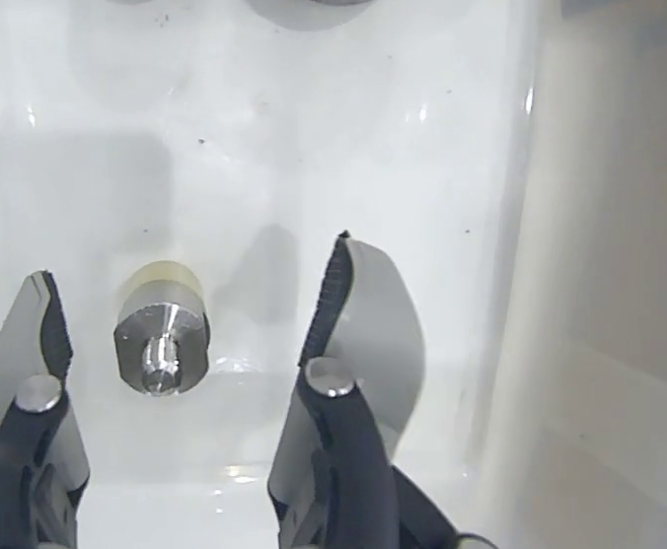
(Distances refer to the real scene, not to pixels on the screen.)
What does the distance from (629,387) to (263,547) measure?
137 mm

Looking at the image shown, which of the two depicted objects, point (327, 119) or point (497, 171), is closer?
point (327, 119)

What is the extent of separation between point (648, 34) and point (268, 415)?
0.503 feet

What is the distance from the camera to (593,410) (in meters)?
0.156

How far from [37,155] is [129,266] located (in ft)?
0.146

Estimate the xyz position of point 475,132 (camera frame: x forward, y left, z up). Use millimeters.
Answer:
(164, -44, 45)

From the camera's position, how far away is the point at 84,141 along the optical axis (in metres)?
0.127

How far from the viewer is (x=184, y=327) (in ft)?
0.343

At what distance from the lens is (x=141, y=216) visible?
0.138m

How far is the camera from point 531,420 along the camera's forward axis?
0.595 ft

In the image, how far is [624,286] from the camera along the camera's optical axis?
144 mm

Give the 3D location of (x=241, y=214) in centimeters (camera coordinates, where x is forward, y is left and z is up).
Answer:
(14.8, 2.9, 1.9)

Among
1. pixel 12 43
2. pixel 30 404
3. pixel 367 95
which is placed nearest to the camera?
pixel 30 404

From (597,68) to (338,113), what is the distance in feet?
0.233

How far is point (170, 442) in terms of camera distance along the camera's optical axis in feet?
0.530

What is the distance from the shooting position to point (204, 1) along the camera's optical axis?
129 millimetres

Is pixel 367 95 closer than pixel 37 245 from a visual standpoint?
No
